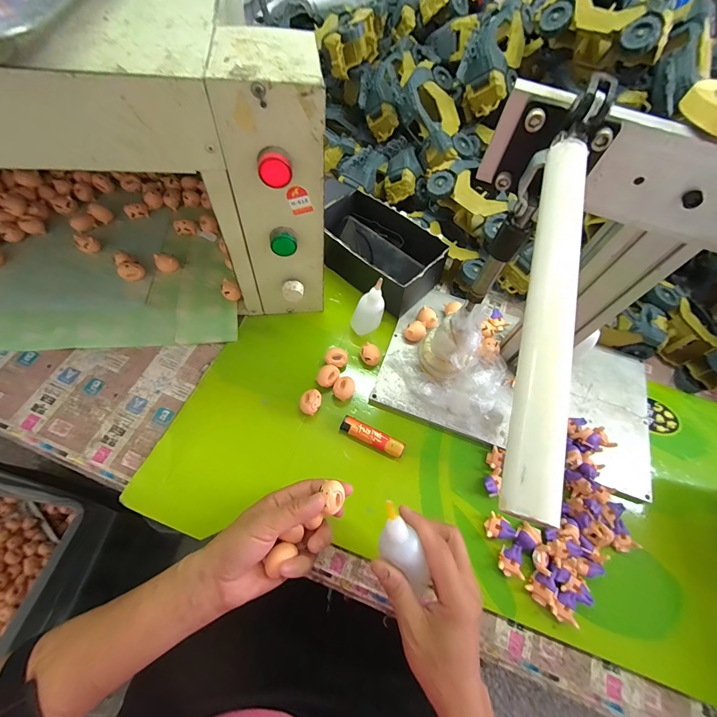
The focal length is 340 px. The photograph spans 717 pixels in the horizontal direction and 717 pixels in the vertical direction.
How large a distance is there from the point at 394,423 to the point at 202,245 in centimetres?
40.0

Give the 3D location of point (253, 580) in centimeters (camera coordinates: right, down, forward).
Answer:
(-9.3, 19.6, 29.8)

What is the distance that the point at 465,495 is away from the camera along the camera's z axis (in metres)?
0.39

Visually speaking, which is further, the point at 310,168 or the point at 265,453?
the point at 265,453

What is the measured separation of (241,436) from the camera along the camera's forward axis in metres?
0.40

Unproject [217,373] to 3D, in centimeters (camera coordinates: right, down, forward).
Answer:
(-18.0, 1.9, 43.1)

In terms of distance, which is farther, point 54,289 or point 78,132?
point 54,289

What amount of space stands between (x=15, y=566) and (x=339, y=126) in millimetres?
1036

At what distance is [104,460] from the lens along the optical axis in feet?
1.25

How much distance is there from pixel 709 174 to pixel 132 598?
0.53 metres

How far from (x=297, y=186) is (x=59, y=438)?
0.39m

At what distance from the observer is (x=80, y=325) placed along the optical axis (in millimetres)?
445

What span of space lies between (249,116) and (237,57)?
0.04 meters

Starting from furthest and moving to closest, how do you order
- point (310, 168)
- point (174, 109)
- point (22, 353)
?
point (22, 353) > point (310, 168) > point (174, 109)

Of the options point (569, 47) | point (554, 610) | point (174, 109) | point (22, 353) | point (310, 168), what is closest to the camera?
point (174, 109)

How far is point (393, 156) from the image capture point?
549 millimetres

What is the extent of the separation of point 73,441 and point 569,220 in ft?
1.68

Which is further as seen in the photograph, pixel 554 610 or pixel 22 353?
pixel 22 353

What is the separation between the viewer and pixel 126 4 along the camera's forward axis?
273 millimetres

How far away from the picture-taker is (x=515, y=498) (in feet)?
0.39

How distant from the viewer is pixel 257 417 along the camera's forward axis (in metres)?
0.41

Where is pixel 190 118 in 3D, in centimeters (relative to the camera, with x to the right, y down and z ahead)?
(-12.6, -18.0, 25.3)

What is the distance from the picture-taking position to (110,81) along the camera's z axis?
9.05 inches
